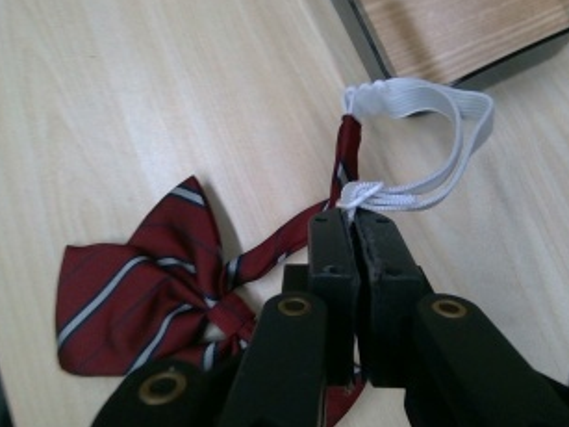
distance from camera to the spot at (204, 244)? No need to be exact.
Somewhere near 19 centimeters.
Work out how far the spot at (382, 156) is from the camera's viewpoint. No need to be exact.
Somewhere near 19 centimeters.
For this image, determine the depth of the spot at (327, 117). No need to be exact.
20 centimeters, roughly.
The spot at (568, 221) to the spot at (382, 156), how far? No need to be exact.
approx 9 centimeters
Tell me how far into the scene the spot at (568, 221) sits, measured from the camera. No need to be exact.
18 centimeters or so.
